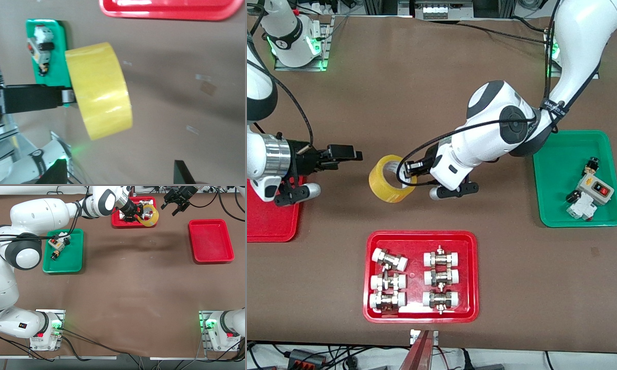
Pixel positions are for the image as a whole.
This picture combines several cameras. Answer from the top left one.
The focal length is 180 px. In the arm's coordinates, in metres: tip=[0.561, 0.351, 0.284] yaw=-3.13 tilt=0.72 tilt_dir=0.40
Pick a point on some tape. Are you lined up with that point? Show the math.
Tape: pixel (100, 89)
Where the gripper would land if lowered vertically: (215, 85)
Offset right in the picture ≈ -0.067 m
Offset up in the picture ≈ 0.046 m, after correcting for the viewing angle (in raw pixels, the point is below the landing spot)
Picture right, in the arm's axes = (cos(yaw), sin(yaw)) = (cos(-3.13), sin(-3.13)) = (-1.000, -0.012)
Picture up, in the arm's axes = (-sin(yaw), cos(yaw)) = (0.012, -1.000)
Move = offset right * picture right + offset up * picture up = -0.067 * (-1.000, -0.012) + 0.046 * (0.012, -1.000) = (0.068, -0.045) m
Goal = tip + move = (0.561, 0.351) + (0.068, -0.045) = (0.629, 0.306) m
Distance to move = sqrt(0.068^2 + (-0.045)^2) = 0.082 m
Lined up (within 0.02 m)? 0.082 >= 0.02, so no
